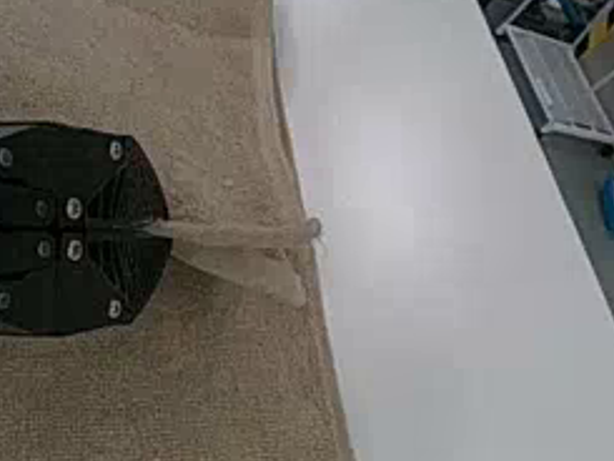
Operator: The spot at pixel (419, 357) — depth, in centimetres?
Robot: Roughly 30.9 cm.
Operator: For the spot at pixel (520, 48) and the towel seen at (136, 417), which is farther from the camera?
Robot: The spot at pixel (520, 48), I'd say.
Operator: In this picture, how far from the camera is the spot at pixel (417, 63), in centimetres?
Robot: Looks like 45.9 cm.
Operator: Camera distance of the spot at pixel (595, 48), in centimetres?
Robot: 224.8 cm, roughly.
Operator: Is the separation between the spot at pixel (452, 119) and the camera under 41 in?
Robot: Yes.
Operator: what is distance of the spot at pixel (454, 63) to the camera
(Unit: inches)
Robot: About 19.0 in from the camera.
